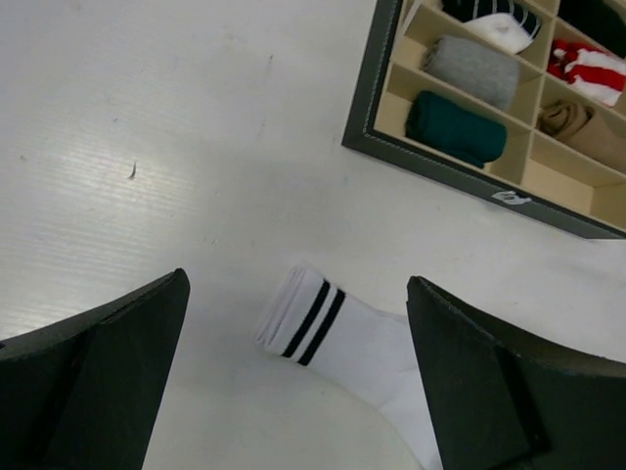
In pixel coordinates with the origin at the top-left and y increasing downward, which has the larger y value: the teal roll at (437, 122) or the white sock at (357, 345)?
A: the white sock
B: the teal roll
A
Would tapping the teal roll from the right move it closer to the middle of the image?
A: no
B: yes
B
Looking from the bottom of the picture upward, is the teal roll seen earlier than the white sock at (357, 345)?
A: no
B: yes
A
